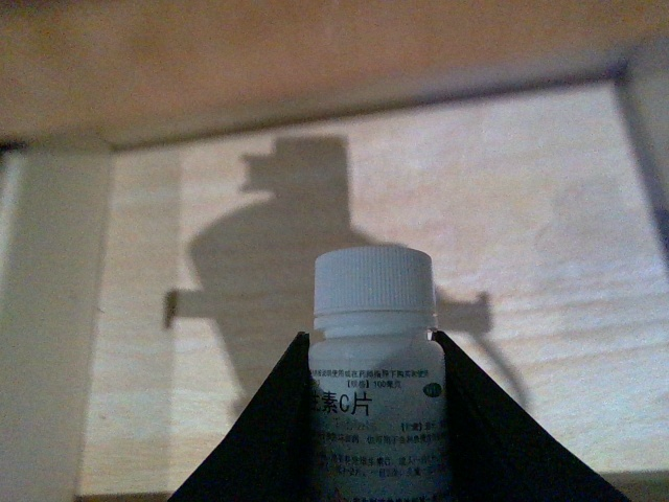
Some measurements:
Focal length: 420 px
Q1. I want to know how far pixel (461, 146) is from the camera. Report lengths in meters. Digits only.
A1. 0.232

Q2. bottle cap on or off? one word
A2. On

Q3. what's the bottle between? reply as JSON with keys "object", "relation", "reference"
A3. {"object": "bottle", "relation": "between", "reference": "gripper fingers"}

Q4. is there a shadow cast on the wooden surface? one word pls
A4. Yes

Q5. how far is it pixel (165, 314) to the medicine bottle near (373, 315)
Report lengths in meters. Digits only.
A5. 0.187

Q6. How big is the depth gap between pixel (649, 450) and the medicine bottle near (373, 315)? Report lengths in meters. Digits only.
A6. 0.095

